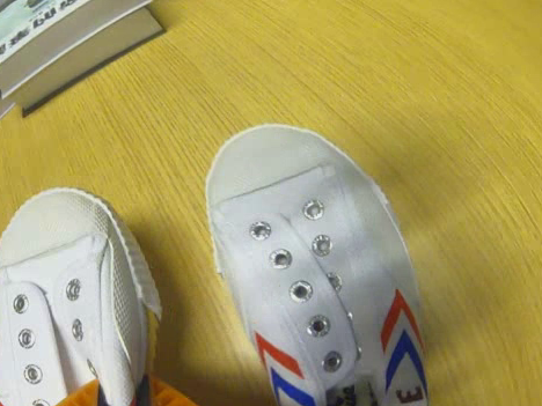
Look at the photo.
As for the point at (431, 302) and the tabletop at pixel (415, 72), the farther away is the tabletop at pixel (415, 72).
Between the point at (177, 215) and the point at (9, 170), the one closer to the camera is the point at (177, 215).
The camera's distance to the point at (27, 23) comes out to 243 millimetres.
